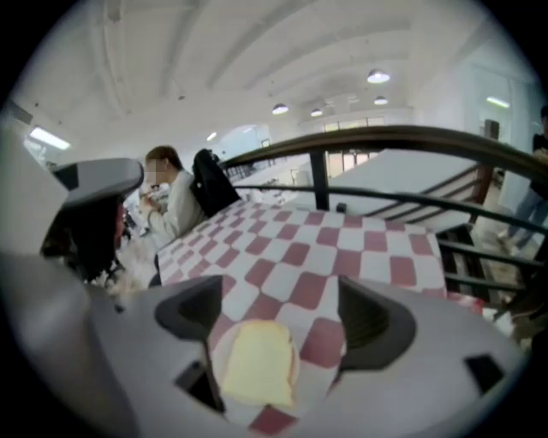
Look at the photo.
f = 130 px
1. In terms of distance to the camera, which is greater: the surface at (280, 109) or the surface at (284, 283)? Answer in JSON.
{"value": "surface at (280, 109)"}
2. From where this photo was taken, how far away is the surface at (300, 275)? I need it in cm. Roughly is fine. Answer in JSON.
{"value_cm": 28}
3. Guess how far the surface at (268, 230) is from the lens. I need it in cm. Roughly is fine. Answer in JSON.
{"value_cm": 47}
